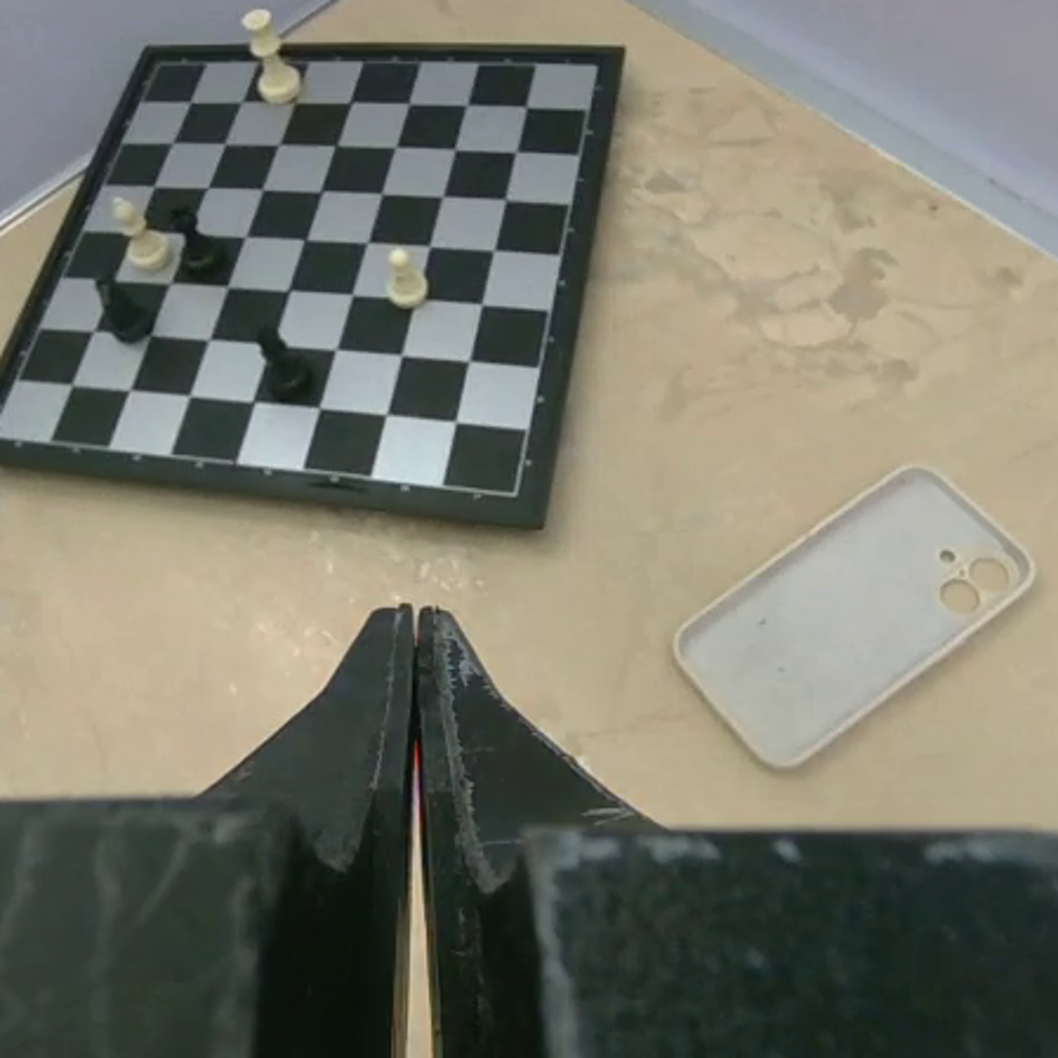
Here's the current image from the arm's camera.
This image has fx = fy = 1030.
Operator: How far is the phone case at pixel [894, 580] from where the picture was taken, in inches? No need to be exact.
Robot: 18 in
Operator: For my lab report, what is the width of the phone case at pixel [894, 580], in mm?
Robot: 76 mm
